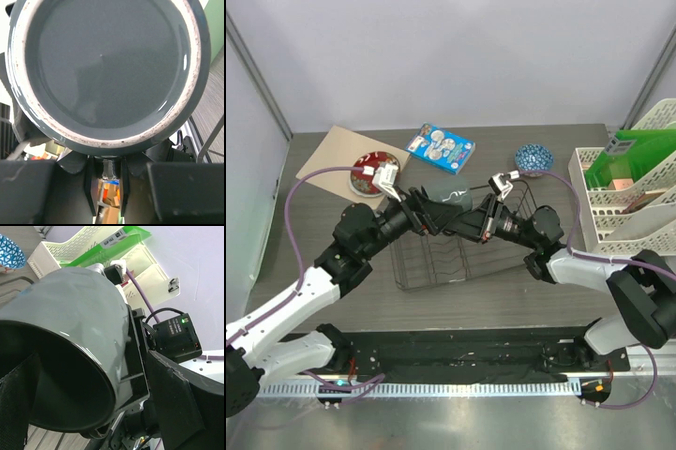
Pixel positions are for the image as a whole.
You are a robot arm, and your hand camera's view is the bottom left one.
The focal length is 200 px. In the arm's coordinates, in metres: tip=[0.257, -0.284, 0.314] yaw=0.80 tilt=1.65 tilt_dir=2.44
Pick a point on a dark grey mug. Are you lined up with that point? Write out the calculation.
Dark grey mug: pixel (75, 318)
Spot straight below the gripper: (95, 353)
Offset right in the picture ≈ -0.041 m
Offset up in the picture ≈ -0.018 m (as if seen from straight overhead; perspective puts the point's pixel above the landing spot)
Picture right, in the arm's axes = (cos(yaw), sin(yaw)) = (cos(0.80), sin(0.80)) = (0.697, 0.717)
Picture up, in the arm's axes = (-sin(yaw), cos(yaw)) = (-0.717, 0.697)
Move = offset right × picture right + offset up × picture up = -0.041 × (0.697, 0.717) + (-0.018) × (-0.717, 0.697) = (-0.016, -0.042) m
Target = tip + move = (0.257, -0.284) + (-0.016, -0.042) = (0.241, -0.326) m
Distance to move = √((-0.016)² + (-0.042)²) = 0.045 m
Lined up (within 0.02 m)? 0.045 ≥ 0.02, so no
